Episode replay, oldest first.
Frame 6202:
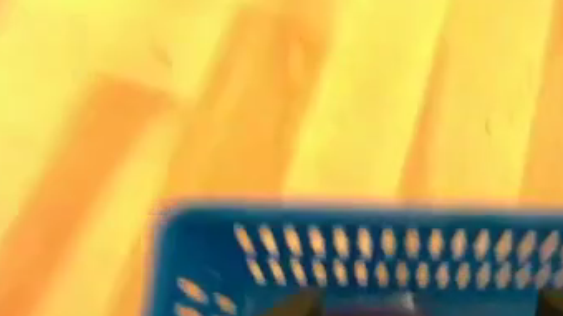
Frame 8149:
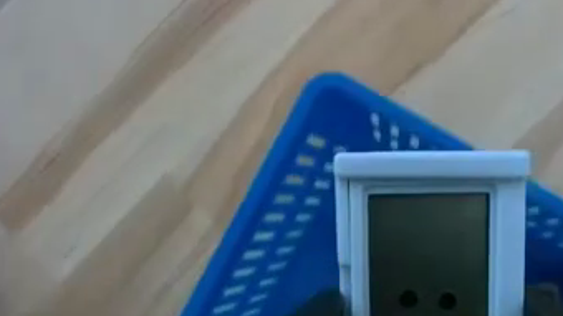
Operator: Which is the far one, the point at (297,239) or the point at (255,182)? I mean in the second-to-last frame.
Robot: The point at (255,182) is more distant.
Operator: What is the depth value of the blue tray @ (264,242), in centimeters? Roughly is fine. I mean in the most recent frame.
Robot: It's roughly 18 cm from the lens.
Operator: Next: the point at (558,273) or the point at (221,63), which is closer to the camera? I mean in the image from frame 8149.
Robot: I'd say the point at (558,273).
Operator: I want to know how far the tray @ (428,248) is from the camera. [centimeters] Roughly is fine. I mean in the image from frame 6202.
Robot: 16 cm from the camera.
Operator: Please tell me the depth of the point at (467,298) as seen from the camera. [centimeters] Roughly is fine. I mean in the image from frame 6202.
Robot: Approximately 18 cm.
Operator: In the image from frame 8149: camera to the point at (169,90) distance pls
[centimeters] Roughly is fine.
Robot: The camera is 23 cm from the point at (169,90).
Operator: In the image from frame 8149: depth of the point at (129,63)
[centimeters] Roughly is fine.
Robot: It's about 23 cm away.
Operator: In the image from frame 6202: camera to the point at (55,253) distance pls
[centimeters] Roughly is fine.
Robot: 20 cm or so.
